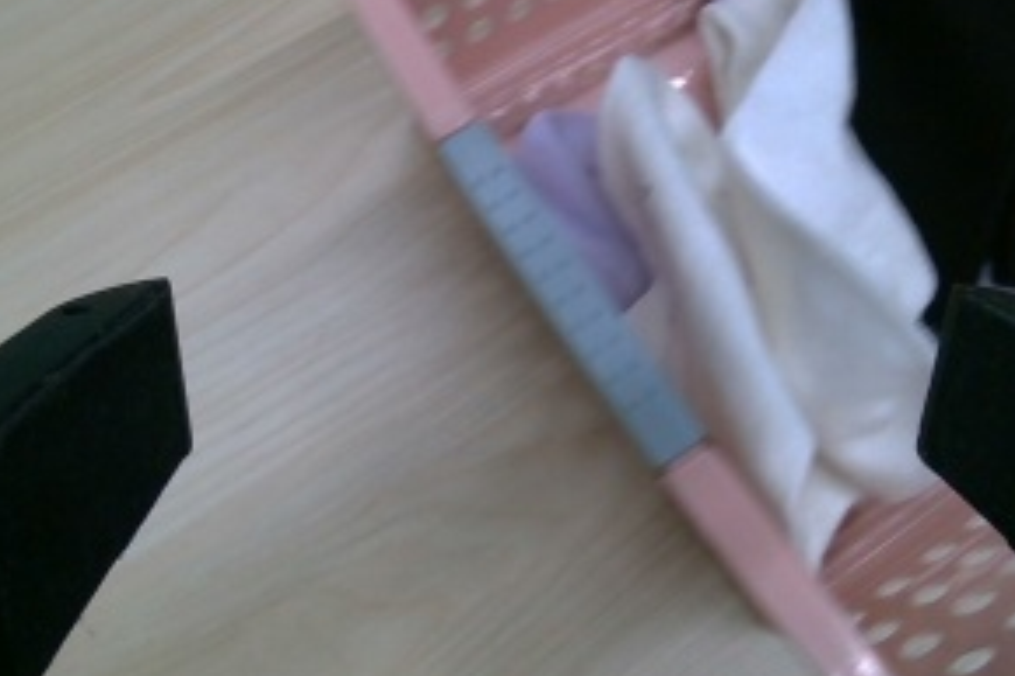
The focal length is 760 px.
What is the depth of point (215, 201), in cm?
24.4
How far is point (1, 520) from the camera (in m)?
0.060
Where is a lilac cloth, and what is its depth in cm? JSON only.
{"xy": [554, 155], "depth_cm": 23.2}
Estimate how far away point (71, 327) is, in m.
0.076
